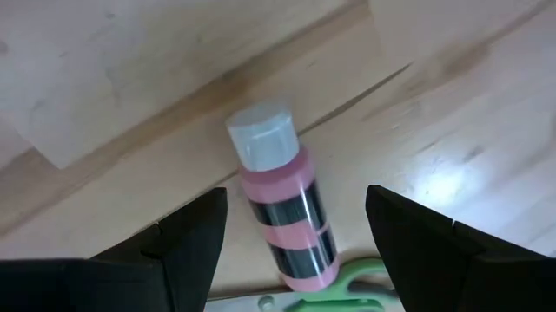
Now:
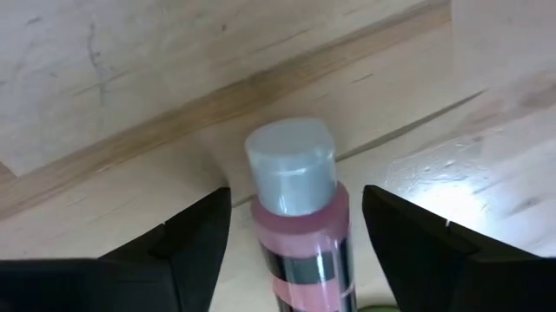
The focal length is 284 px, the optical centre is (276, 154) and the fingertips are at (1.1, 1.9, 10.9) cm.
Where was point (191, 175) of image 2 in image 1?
[189, 159]
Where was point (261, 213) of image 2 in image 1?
[245, 173]
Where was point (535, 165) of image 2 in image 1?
[470, 121]
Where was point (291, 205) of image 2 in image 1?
[265, 161]
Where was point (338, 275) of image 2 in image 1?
[310, 214]
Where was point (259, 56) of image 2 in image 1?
[228, 58]
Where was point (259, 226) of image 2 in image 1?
[245, 182]
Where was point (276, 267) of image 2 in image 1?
[263, 216]
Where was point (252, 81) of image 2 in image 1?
[224, 78]
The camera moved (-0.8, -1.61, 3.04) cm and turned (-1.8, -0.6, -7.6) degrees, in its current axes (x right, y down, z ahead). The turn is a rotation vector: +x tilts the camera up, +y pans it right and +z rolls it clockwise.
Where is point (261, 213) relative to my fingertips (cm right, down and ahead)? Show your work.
Same point in image 1: (245, 173)
Lens distortion: small
Corrected for the turn = (245, 173) rotated by (1.8, 0.6, 7.6) degrees = (246, 160)
Disparity in y = 160 − 213 = -53 px
Pixels from centre = 160 − 154 = 6 px
Depth = (focal length × move down − pixels from centre × move ahead) / disparity = (284 × (-1.61) − 6 × 3.04) / (-53) = (-457.24 − 18.24) / (-53) = -475.48 / (-53) = 9.0 cm
Right of the camera = (x − centre x) × depth / focal length = (261 − 276) × 9.0 / 284 = -0.5 cm
Down from the camera = (y − centre y) × depth / focal length = (213 − 154) × 9.0 / 284 = 1.9 cm
Offset = (right, down, depth) − fingertips = (-0.5, 1.9, 9.0) − (1.1, 1.9, 10.9) = (-1.6, 0.0, -1.9) cm
Between the fingers? yes
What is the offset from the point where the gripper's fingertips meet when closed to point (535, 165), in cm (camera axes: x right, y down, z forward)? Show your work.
Same point in image 1: (470, 121)
Lens distortion: small
Corrected for the turn = (470, 121) rotated by (1.8, 0.6, 7.6) degrees = (478, 138)
Disparity in x = 478 − 535 = -57 px
Pixels from centre = 478 − 276 = 202 px
Depth = (focal length × move right − pixels from centre × move ahead) / disparity = (284 × (-0.8) − 202 × 3.04) / (-57) = (-227.2 − 614.08) / (-57) = -841.28 / (-57) = 14.8 cm
Right of the camera ≈ 13.7 cm
Down from the camera ≈ 0.6 cm
Offset = (right, down, depth) − fingertips = (13.7, 0.6, 14.8) − (1.1, 1.9, 10.9) = (12.6, -1.3, 3.9) cm
Between the fingers? no
